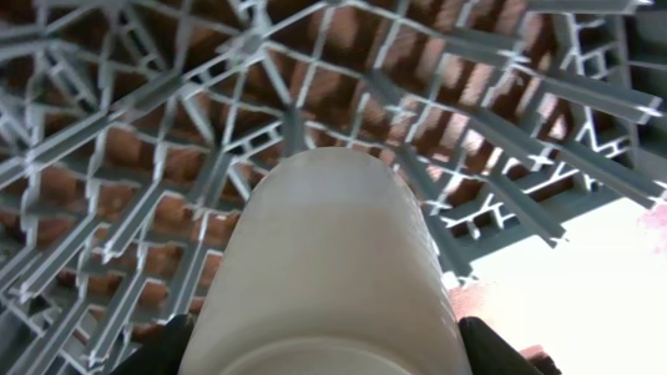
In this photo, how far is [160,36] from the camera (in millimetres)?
235

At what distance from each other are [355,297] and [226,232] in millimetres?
235

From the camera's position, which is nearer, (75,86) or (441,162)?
(75,86)

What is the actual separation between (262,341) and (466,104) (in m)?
0.243

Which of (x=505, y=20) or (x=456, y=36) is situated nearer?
(x=456, y=36)

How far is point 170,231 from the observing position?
0.949 ft

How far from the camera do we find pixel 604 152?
0.291 metres

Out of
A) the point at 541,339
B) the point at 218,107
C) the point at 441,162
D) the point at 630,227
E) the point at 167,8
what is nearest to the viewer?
the point at 167,8

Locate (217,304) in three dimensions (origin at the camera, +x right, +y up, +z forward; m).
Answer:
(-0.024, -0.024, 0.082)

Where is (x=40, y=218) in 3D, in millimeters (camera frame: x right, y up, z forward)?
(-197, -21, 265)

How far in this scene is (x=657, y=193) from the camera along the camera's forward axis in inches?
8.55

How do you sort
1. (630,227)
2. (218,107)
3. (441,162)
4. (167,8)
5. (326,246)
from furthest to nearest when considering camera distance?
(630,227) > (441,162) > (218,107) > (167,8) > (326,246)

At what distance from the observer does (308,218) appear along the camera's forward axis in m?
0.100

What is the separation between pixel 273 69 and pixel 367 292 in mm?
195

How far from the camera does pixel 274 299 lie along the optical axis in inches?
3.02

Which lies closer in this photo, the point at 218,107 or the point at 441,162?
the point at 218,107

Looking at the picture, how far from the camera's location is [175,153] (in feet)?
0.885

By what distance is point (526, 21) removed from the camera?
0.249 metres

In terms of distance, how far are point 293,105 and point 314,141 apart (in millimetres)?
29

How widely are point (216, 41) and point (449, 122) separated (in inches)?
6.37

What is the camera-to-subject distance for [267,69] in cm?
24.7

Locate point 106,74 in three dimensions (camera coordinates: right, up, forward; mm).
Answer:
(-135, 67, 236)

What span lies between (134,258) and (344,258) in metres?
0.260
